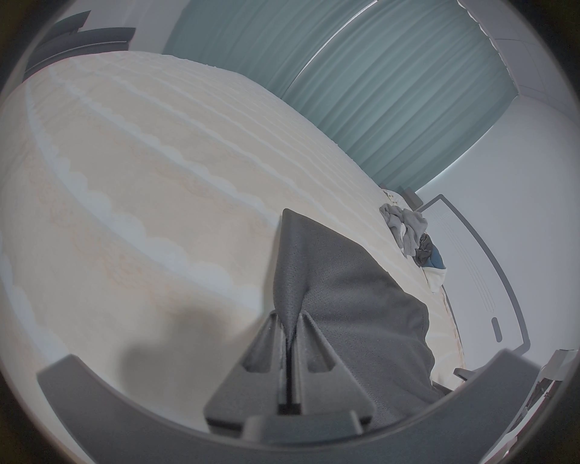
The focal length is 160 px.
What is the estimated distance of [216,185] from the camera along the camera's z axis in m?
0.125

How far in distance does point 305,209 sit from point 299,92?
148.3 cm

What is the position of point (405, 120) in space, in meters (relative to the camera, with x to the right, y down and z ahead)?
(1.056, -1.024, 1.029)

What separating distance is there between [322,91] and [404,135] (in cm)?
86.6

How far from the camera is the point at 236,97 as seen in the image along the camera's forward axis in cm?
30.8

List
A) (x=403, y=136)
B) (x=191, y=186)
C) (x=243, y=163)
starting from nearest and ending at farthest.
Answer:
(x=191, y=186) → (x=243, y=163) → (x=403, y=136)

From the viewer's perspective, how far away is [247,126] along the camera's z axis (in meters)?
0.231

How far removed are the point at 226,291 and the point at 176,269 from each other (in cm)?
3.1

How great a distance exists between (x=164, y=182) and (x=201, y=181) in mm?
30

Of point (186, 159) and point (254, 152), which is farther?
point (254, 152)

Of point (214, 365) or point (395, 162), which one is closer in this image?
point (214, 365)

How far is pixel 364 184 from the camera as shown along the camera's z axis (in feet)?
2.147

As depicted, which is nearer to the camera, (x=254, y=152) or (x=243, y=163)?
(x=243, y=163)

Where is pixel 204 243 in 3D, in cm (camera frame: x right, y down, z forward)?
(-5.4, 0.7, 9.3)

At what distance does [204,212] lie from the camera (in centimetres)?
10.4

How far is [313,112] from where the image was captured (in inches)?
46.48

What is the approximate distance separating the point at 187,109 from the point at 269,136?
14.6 centimetres

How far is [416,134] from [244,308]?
73.06 inches

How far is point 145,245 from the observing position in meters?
0.068

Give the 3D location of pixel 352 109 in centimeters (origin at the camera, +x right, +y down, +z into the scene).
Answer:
(55.1, -108.3, 109.8)

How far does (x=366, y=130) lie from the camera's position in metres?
1.192

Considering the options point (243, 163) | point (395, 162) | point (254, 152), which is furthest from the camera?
point (395, 162)

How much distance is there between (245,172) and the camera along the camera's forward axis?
0.159 m
